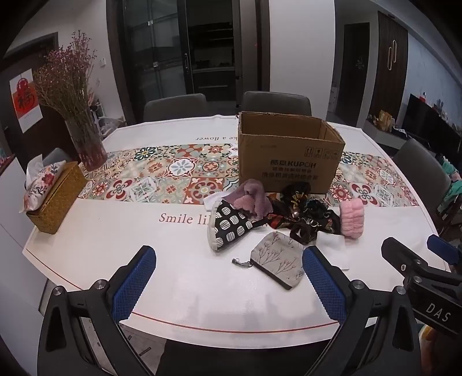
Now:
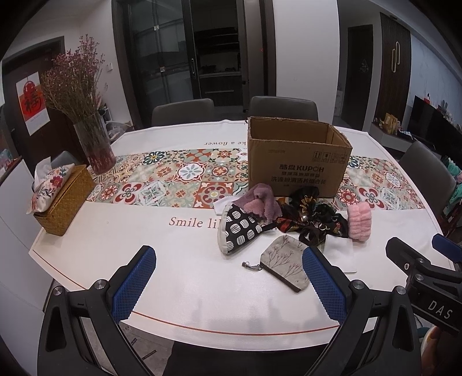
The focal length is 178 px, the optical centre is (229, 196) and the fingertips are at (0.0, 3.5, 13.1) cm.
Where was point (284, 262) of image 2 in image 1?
[275, 258]
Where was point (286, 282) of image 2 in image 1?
[277, 279]
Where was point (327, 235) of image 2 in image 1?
[318, 232]
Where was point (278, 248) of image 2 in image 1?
[268, 244]
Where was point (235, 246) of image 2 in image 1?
[225, 243]
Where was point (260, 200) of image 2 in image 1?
[250, 196]
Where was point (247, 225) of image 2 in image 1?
[237, 221]
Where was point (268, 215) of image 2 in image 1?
[259, 211]
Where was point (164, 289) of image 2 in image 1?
[157, 287]
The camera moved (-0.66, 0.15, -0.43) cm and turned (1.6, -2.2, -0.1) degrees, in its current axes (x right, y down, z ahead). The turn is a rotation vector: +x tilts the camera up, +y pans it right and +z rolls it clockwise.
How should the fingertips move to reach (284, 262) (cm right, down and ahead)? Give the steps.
In image 1: (275, 258)
Lens distortion: small
With the camera's turn undone = (275, 258) rotated by (-1.6, 2.2, 0.1) degrees = (283, 264)
Parallax in y = 264 − 262 = 2 px, too small to triangulate
Depth ≈ 29.9 cm
Right of the camera ≈ 10.1 cm
Down from the camera ≈ 11.9 cm
From the fingertips = (right, down, depth) − fingertips = (10.1, 11.9, 29.9) − (0.0, 3.5, 13.1) = (10.1, 8.4, 16.8) cm
Between the fingers? no
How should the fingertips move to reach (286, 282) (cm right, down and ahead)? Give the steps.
In image 1: (277, 279)
Lens distortion: too large to triangulate
Depth ≈ 27.6 cm
Right of the camera ≈ 10.2 cm
Down from the camera ≈ 15.1 cm
From the fingertips = (right, down, depth) − fingertips = (10.2, 15.1, 27.6) − (0.0, 3.5, 13.1) = (10.2, 11.6, 14.5) cm
Between the fingers? no
